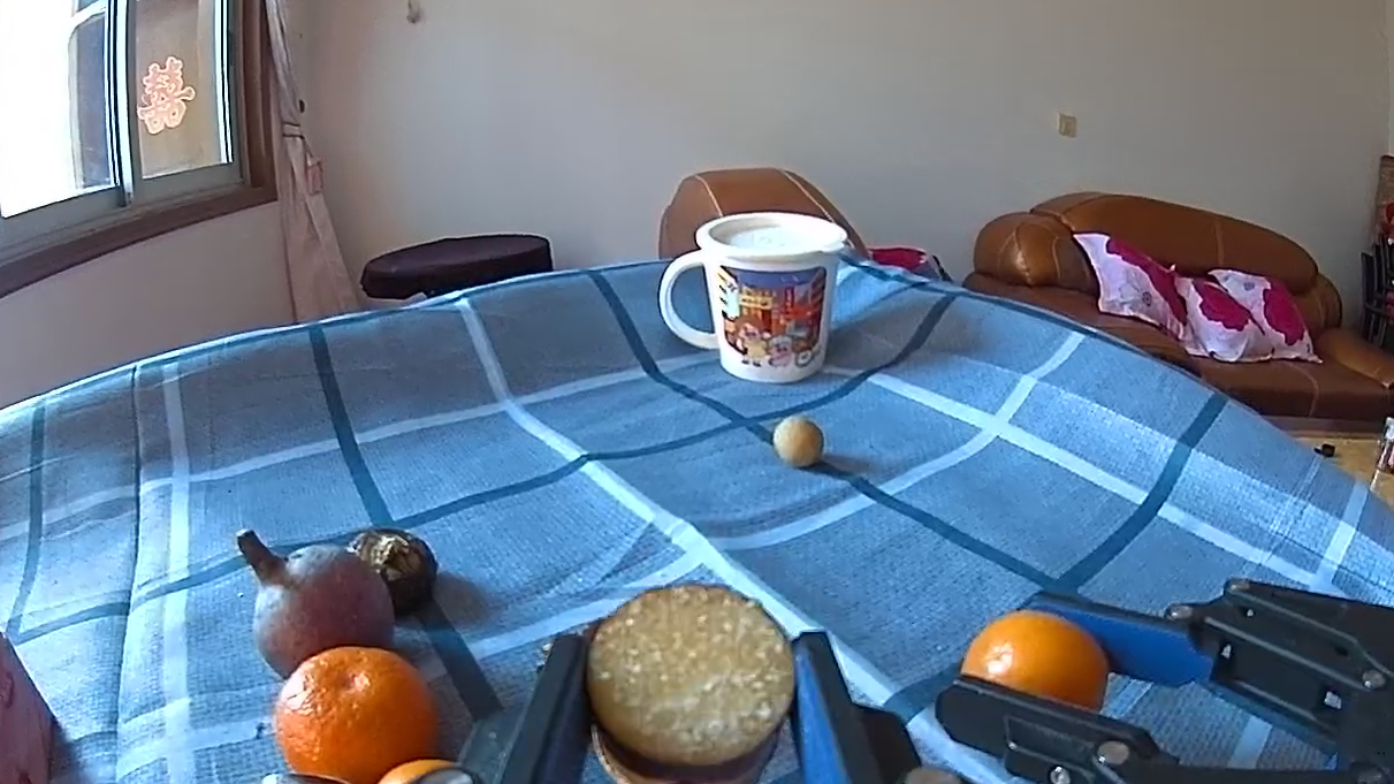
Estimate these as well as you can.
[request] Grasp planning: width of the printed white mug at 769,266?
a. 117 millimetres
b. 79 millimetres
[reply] a. 117 millimetres
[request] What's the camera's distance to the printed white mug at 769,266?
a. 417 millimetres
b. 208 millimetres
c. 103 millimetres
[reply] a. 417 millimetres
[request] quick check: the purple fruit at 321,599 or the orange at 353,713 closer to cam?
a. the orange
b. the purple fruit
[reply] a. the orange
